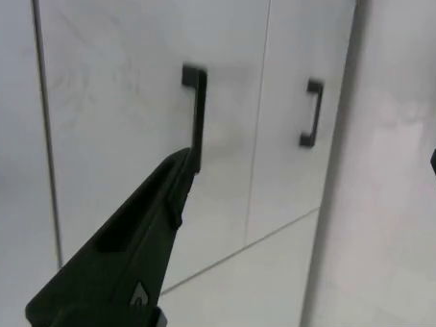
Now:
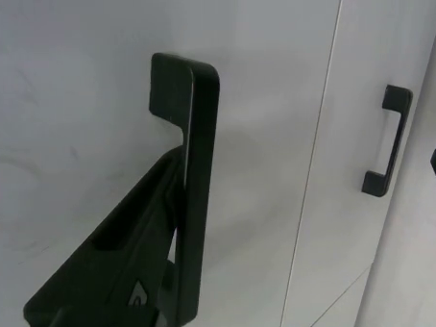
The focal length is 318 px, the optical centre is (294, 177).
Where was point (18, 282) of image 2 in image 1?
[144, 144]
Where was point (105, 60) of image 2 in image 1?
[172, 68]
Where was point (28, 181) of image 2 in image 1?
[150, 108]
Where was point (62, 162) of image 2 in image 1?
[159, 103]
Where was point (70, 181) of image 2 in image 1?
[160, 110]
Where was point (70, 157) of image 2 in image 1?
[161, 101]
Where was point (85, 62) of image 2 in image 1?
[167, 69]
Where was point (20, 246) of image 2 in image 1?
[146, 130]
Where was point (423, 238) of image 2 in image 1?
[361, 194]
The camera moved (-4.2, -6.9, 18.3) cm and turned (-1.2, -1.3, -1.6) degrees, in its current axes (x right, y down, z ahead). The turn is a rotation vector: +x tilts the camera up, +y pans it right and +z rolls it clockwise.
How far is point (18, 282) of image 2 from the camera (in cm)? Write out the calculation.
Same point in image 1: (144, 144)
Lens distortion: small
Without the rotation = (144, 144) rotated by (1.2, 1.3, 1.6) degrees = (153, 134)
Disparity in y = 134 − 282 = -148 px
Pixels from centre = 134 − 177 = -43 px
Depth = (focal length × move down − pixels from centre × move ahead) / disparity = (318 × (-6.9) − (-43) × 18.3) / (-148) = (-2194.2 − (-786.9)) / (-148) = -1407.3 / (-148) = 9.5 cm
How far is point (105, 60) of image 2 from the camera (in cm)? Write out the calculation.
Same point in image 1: (172, 68)
Lens distortion: small
Without the rotation = (172, 68) rotated by (1.2, 1.3, 1.6) degrees = (182, 58)
Disparity in x = 182 − 105 = 77 px
Pixels from centre = 182 − 294 = -112 px
Depth = (focal length × move right − pixels from centre × move ahead) / disparity = (318 × (-4.2) − (-112) × 18.3) / 77 = (-1335.6 − (-2049.6)) / 77 = 714 / 77 = 9.3 cm
